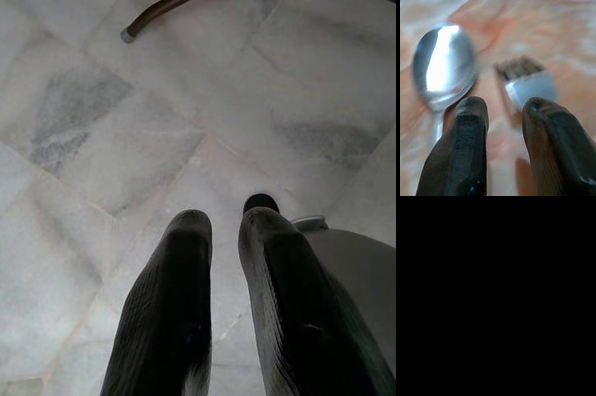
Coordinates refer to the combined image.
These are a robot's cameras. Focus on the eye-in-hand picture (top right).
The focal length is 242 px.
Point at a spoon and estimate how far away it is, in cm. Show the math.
Pixel: (443, 61)
Opposite edges: (416, 91), (477, 72)
Size in the image = sqrt((477 - 416)^2 + (91 - 72)^2) = 64 px
Physical size ≈ 3.6 cm
Depth = focal length * physical size / size in the image = 242 * 3.6 / 64 = 13.6 cm
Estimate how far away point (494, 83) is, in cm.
14.5
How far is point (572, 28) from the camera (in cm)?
17.2
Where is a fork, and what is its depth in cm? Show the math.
Pixel: (527, 83)
Opposite edges: (503, 89), (550, 74)
Size in the image = sqrt((550 - 503)^2 + (89 - 74)^2) = 49 px
Physical size ≈ 2.7 cm
Depth = focal length * physical size / size in the image = 242 * 2.7 / 49 = 13.3 cm
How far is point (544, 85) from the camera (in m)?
0.13
